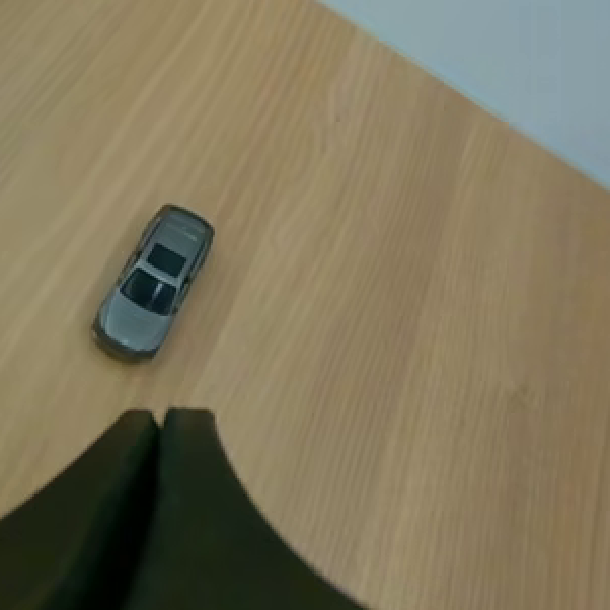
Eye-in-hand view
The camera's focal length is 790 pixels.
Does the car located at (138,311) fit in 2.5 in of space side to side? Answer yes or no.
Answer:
yes
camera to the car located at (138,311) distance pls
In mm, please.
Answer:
The car located at (138,311) has a depth from the camera of 292 mm.
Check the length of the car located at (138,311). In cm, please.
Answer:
The longest side of the car located at (138,311) is approximately 7 cm.
